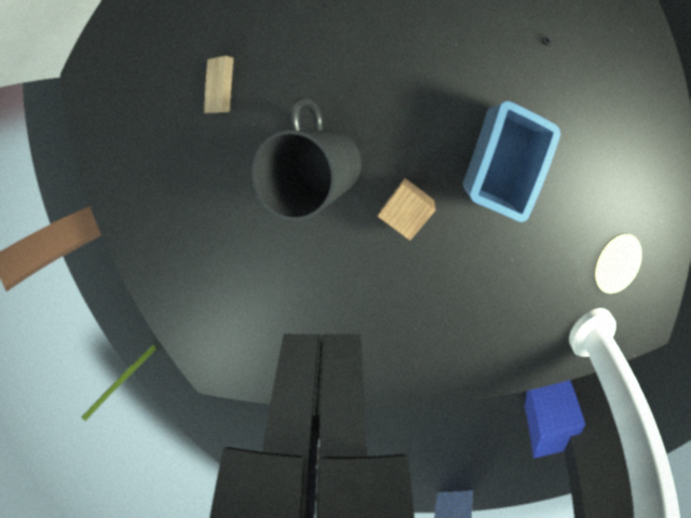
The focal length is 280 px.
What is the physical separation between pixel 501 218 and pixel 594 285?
0.667ft

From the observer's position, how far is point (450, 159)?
0.992 ft

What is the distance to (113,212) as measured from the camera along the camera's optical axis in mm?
519

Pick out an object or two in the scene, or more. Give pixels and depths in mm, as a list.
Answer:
- coaster (618, 262): 273 mm
- bin (511, 160): 277 mm
- block (407, 209): 299 mm
- mug (305, 166): 351 mm

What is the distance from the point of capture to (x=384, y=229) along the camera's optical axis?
1.196 feet

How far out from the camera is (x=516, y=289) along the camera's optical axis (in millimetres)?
346

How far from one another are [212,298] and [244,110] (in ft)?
1.211

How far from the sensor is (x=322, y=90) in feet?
0.998

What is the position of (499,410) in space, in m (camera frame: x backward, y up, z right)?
(-1.453, -1.002, 1.016)

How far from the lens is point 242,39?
0.953 ft

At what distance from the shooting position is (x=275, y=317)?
49.2 centimetres

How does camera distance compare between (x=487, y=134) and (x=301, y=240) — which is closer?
(x=487, y=134)

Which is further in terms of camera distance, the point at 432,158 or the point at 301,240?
the point at 301,240

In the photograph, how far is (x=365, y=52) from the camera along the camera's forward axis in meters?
0.270

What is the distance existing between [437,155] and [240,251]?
0.341 meters

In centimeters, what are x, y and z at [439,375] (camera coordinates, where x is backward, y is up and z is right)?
(-45.0, -20.8, 17.0)

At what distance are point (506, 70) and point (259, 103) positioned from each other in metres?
0.321
